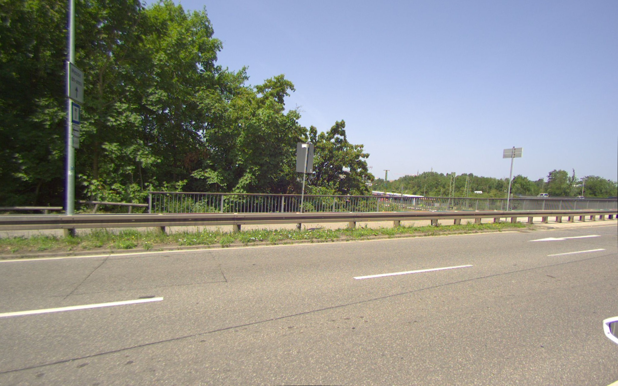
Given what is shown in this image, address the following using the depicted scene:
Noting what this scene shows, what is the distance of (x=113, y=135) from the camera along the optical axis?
38.8ft

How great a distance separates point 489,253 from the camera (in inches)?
314

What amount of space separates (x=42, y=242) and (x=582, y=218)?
79.6ft

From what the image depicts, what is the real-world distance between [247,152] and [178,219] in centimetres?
541

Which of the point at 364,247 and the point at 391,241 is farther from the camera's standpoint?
the point at 391,241

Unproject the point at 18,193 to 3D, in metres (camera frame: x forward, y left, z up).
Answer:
(11.32, 10.47, 0.07)

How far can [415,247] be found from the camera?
8.57 meters

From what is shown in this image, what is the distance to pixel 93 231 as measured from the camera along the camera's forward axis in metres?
7.57

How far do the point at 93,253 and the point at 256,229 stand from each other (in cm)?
395

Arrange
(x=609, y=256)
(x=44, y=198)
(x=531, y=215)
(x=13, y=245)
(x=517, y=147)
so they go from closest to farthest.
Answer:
(x=13, y=245) → (x=609, y=256) → (x=44, y=198) → (x=517, y=147) → (x=531, y=215)

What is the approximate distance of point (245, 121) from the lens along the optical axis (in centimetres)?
1242

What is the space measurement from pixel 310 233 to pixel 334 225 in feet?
7.67

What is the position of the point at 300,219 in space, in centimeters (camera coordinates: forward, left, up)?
(980, 33, -72)

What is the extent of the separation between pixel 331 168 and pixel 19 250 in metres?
13.6

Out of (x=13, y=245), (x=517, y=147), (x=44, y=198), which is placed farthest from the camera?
(x=517, y=147)

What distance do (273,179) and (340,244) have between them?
982cm

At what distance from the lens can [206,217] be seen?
8729mm

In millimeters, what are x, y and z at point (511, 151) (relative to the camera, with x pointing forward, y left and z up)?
(14621, -9237, 1938)

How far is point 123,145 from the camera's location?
11.6 meters

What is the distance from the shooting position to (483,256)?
298 inches

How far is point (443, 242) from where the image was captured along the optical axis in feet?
31.4

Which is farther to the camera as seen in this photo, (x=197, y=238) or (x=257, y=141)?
(x=257, y=141)

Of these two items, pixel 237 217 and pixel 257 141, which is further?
pixel 257 141
